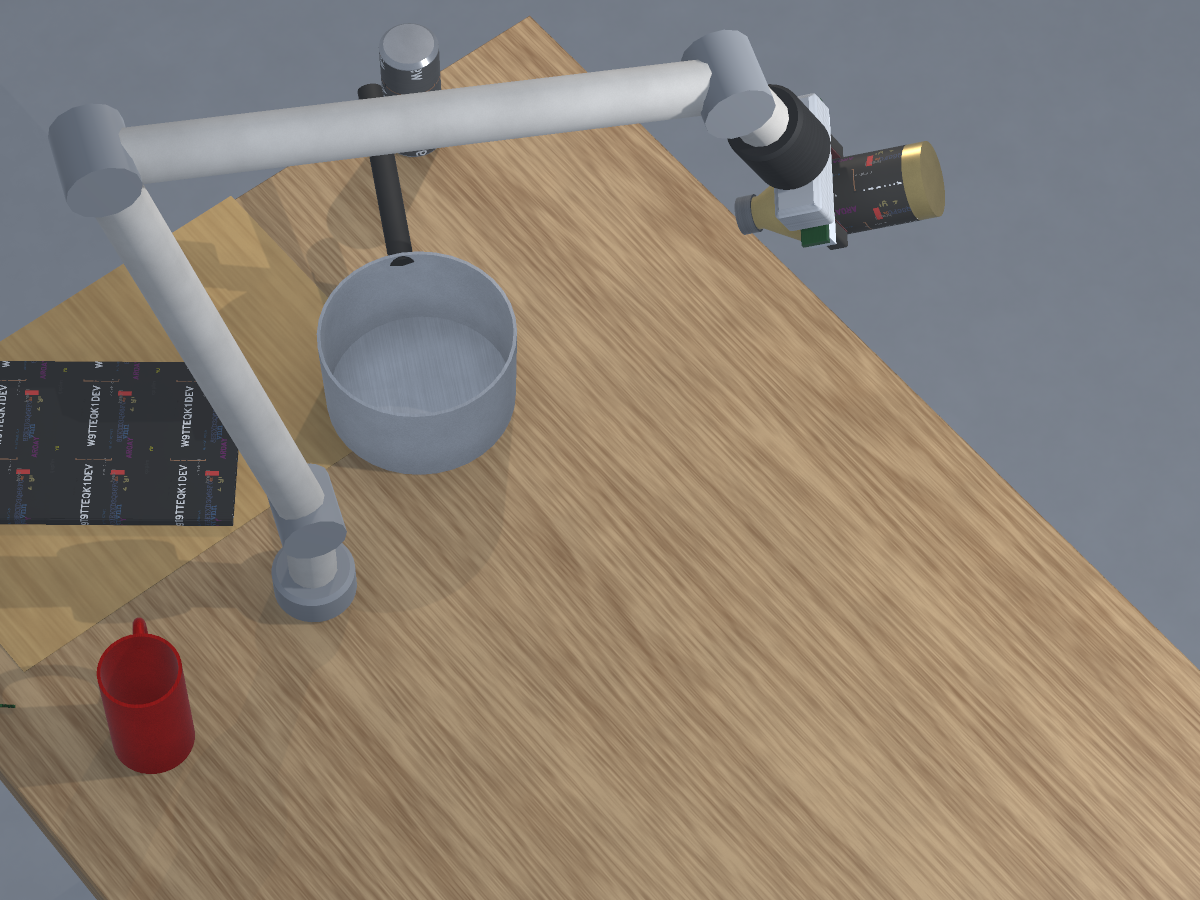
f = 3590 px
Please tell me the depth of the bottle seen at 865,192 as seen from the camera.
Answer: about 2.74 meters
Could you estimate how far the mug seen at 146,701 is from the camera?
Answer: about 2.96 meters
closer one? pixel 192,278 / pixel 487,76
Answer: pixel 192,278
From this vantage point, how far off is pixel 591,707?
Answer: about 2.96 meters
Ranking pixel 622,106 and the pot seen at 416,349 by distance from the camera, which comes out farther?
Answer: the pot seen at 416,349
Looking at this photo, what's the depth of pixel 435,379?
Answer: about 3.13 meters
